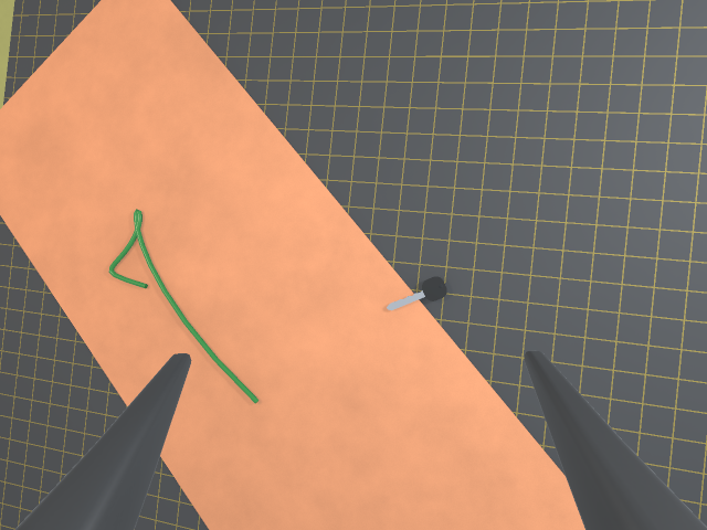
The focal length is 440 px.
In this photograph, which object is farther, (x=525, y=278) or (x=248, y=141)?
(x=248, y=141)

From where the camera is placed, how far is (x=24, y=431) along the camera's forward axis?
0.448 meters

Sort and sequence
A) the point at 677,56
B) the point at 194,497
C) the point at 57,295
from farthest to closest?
the point at 57,295 > the point at 194,497 > the point at 677,56

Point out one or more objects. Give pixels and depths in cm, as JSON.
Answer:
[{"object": "key", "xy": [426, 292], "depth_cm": 36.2}]

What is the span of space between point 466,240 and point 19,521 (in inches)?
20.78

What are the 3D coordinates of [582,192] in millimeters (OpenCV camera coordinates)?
(182, -57, 345)

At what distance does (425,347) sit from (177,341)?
0.764ft

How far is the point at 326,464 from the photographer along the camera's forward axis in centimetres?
38.0

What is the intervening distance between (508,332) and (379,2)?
1.003 ft

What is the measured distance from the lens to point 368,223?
1.246 ft

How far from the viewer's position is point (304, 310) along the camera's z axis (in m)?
0.388

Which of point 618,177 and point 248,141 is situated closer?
point 618,177

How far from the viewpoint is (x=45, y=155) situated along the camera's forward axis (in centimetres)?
45.1

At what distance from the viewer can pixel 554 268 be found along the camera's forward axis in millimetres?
347

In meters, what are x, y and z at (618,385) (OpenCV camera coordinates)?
(0.204, 0.093, 0.335)

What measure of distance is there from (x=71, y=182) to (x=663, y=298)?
54.6 cm

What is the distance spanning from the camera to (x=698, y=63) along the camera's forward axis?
33.0 cm

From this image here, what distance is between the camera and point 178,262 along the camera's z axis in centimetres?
41.5
